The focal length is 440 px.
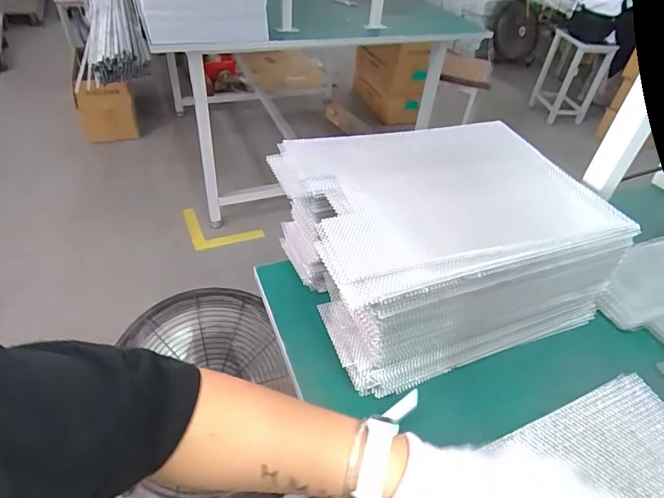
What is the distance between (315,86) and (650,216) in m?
2.364

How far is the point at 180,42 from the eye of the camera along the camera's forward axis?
49.04 inches

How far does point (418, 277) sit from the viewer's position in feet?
1.300

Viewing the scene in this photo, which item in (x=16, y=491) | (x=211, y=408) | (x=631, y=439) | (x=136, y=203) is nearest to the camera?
(x=16, y=491)

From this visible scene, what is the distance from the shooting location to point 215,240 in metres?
1.731

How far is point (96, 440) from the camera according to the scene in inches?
10.93

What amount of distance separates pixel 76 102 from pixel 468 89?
1.856m

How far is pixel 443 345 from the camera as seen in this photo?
1.558 feet

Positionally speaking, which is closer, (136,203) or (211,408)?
(211,408)

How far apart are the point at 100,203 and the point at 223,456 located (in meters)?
2.066

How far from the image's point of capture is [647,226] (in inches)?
27.51

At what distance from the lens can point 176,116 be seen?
7.989ft

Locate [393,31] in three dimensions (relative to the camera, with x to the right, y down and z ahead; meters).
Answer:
(0.204, -0.724, 1.455)

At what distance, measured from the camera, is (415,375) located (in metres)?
0.482

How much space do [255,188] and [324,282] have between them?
118.8 cm

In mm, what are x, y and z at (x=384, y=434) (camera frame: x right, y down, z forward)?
(40, 142, 334)

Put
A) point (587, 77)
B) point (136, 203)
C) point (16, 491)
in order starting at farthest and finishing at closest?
point (587, 77)
point (136, 203)
point (16, 491)

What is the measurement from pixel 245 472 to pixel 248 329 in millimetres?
675

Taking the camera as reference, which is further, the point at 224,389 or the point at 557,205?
the point at 557,205

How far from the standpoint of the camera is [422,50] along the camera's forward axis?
2069 mm

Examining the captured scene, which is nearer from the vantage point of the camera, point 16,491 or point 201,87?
point 16,491

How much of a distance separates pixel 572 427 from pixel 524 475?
0.143 m

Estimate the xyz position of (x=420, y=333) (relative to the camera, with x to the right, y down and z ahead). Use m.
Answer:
(0.090, 0.085, 0.443)
